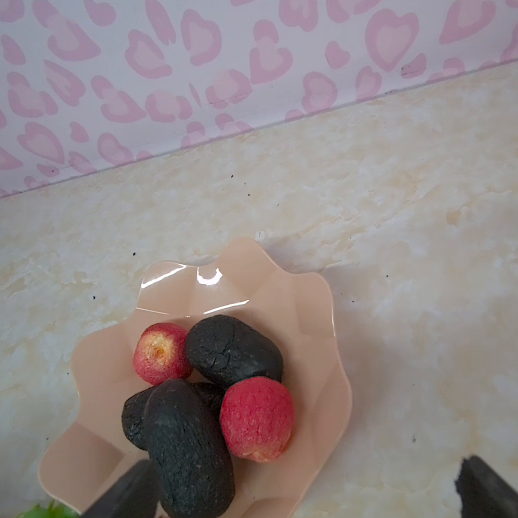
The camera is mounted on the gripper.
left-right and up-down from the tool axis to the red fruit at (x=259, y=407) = left by 0.030 meters, down by 0.092 meters
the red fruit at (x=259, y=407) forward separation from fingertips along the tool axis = 0.114 meters
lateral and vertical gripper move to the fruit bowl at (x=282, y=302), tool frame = left by 0.017 meters, down by 0.070 meters
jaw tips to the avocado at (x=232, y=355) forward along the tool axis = 0.165 meters
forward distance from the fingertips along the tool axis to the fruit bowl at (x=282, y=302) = 0.213 meters
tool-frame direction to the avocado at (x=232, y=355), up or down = down
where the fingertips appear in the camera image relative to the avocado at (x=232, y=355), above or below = below
